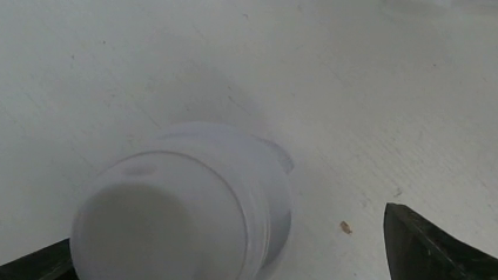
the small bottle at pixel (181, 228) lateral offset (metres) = 0.013 to the left
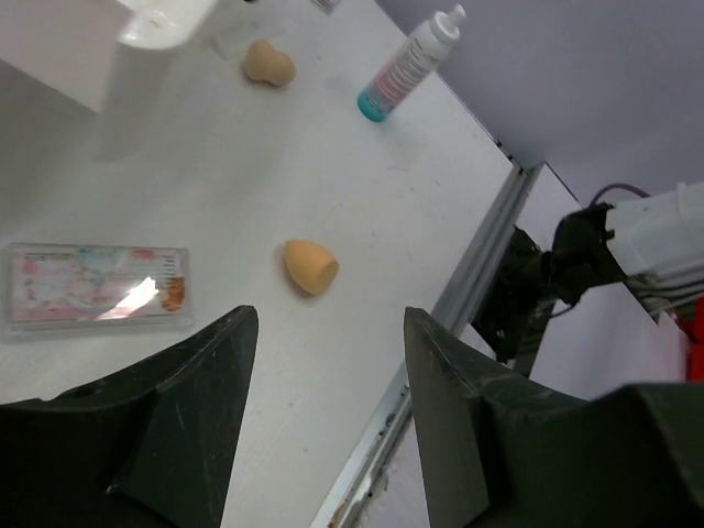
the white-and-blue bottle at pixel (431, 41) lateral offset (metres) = 0.093 to the right
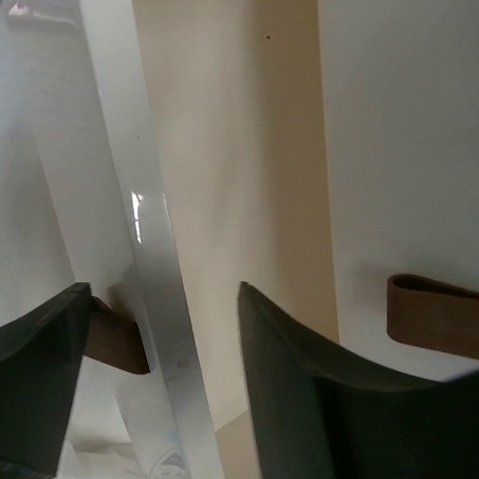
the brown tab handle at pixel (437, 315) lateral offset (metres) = 0.085 to the right
